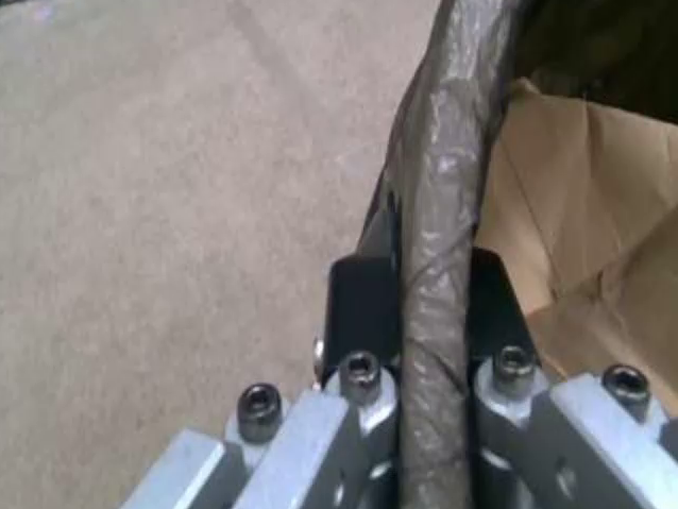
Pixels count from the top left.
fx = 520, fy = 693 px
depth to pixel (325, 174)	82.1 centimeters
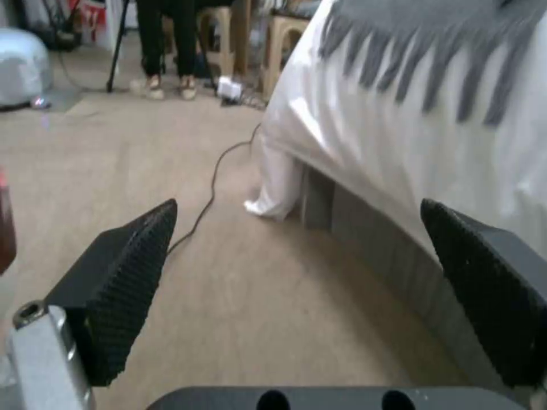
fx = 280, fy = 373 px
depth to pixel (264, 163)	91.3 centimeters
